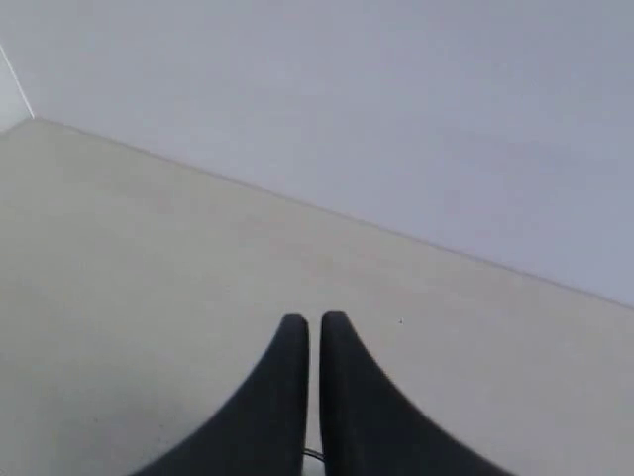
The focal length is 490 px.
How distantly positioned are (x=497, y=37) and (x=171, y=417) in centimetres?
45.6

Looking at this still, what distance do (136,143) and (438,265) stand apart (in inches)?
20.51

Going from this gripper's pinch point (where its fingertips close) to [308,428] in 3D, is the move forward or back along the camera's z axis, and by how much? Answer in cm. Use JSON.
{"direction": "back", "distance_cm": 2.1}

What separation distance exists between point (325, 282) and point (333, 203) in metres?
0.117

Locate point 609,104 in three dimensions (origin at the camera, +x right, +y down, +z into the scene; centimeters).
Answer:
(24.2, -9.3, 40.6)

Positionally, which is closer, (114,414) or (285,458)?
(285,458)

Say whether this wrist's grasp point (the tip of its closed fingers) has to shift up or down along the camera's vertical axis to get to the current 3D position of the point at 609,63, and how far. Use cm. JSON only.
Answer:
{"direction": "up", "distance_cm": 15.3}

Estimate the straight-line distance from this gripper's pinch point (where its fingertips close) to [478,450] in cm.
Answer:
38.0

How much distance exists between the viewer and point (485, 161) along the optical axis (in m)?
0.497

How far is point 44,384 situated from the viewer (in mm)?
514

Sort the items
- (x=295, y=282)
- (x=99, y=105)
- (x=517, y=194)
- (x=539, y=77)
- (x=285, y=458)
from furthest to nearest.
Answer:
(x=99, y=105) > (x=295, y=282) > (x=517, y=194) > (x=539, y=77) > (x=285, y=458)

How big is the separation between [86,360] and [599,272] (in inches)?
21.82

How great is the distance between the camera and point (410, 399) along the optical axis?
1.541ft

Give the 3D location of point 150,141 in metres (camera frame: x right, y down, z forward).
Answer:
(-0.263, -0.122, 0.780)

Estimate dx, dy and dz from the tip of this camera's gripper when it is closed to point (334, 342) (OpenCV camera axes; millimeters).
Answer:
(4, -7, -21)

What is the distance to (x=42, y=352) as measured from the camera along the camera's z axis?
0.547m

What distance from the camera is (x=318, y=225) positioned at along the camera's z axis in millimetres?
681

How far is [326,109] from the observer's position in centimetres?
55.9

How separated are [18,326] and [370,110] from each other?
1.572 ft

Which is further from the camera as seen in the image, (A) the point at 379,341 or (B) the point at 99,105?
(B) the point at 99,105

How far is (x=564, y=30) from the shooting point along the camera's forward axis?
1.272 feet

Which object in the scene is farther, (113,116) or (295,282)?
(113,116)

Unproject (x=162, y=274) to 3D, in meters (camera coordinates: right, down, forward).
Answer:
(-0.196, 0.072, 0.630)

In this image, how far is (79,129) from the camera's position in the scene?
2.871 ft

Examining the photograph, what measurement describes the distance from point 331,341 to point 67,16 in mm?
744

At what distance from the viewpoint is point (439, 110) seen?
48.6 centimetres

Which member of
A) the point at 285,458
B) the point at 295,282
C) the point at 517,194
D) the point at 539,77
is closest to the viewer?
the point at 285,458
